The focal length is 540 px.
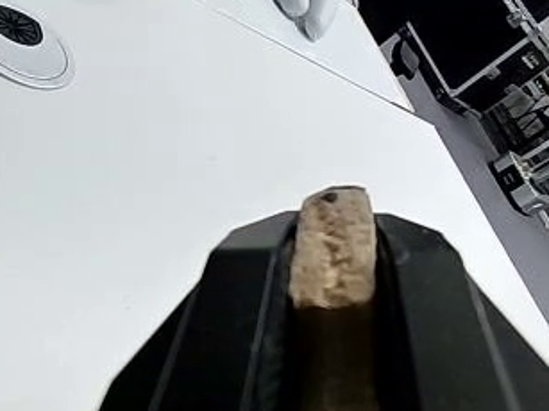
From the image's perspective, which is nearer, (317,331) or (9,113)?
(317,331)

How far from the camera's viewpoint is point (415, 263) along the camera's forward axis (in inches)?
2.85

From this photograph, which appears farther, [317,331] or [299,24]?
[299,24]

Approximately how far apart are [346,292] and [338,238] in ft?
0.039

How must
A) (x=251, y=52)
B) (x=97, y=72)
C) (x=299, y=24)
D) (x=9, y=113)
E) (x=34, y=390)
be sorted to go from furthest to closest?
1. (x=299, y=24)
2. (x=251, y=52)
3. (x=97, y=72)
4. (x=9, y=113)
5. (x=34, y=390)

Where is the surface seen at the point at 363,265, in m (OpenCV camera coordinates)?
(0.013, 0.009, 0.077)

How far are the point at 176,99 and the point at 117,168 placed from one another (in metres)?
0.092

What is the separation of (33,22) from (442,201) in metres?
0.489

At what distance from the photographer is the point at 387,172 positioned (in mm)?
577

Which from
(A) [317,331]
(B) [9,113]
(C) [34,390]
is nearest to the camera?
(A) [317,331]

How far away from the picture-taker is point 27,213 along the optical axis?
0.814 feet

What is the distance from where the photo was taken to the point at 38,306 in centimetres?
22.8

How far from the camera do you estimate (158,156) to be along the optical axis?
32.9 centimetres

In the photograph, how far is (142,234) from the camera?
0.286 metres

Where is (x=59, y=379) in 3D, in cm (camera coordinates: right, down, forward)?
(-8.0, 6.6, 21.8)

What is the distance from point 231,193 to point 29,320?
0.161 meters

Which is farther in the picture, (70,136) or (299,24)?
(299,24)

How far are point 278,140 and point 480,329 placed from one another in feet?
1.273

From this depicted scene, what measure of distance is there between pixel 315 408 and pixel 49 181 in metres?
0.220

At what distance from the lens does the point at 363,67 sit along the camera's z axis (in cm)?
72.7

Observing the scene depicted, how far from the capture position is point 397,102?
745mm

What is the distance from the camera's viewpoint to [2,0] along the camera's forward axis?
12.10 inches

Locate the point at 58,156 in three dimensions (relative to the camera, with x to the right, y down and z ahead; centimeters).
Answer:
(-10.4, -2.4, 27.6)
